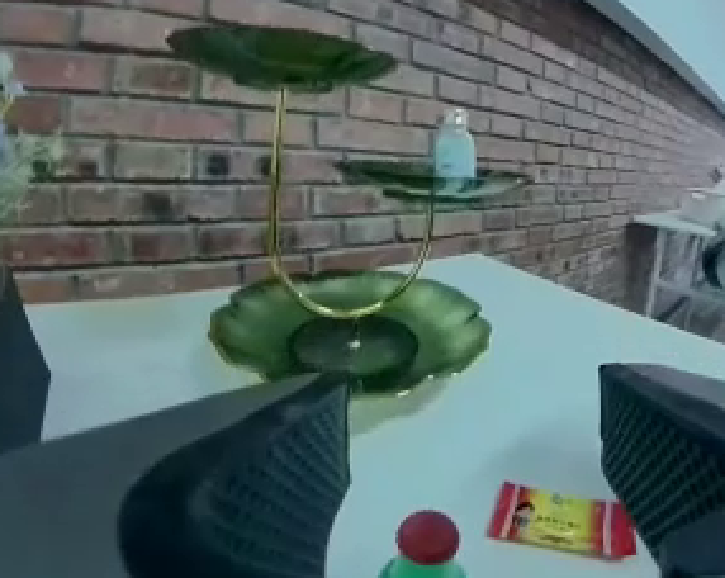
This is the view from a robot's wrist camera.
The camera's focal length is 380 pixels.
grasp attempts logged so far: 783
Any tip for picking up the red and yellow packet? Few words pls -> Pinch gently, avoid crushing it
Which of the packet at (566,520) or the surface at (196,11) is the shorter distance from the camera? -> the packet at (566,520)
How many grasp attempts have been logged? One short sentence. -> 783 grasp attempts have been logged so far.
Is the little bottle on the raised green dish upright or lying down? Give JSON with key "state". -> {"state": "upright"}
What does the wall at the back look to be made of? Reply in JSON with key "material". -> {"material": "brick"}
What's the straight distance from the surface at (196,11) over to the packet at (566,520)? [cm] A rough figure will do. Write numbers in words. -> sixty-nine centimetres
